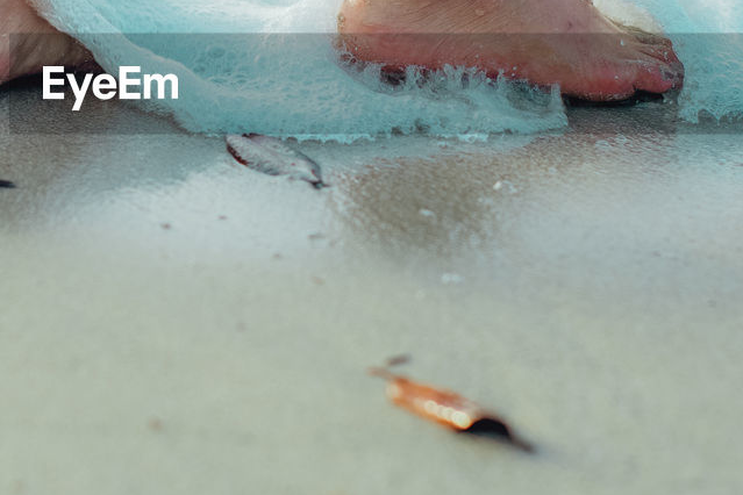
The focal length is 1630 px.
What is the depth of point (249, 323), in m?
0.880
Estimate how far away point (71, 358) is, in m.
0.848
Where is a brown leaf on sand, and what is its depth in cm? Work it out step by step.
Position in the image: (449, 410)
Opposite edges: (369, 371), (531, 447)
Size in the image = √((531 − 369)² + (447 − 371)²) = 179 px
Physical size ≈ 9.0 cm
Distance = focal length × physical size ÷ size in the image = 1630 × 9.0 ÷ 179 = 82.0 cm
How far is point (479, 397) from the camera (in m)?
0.822
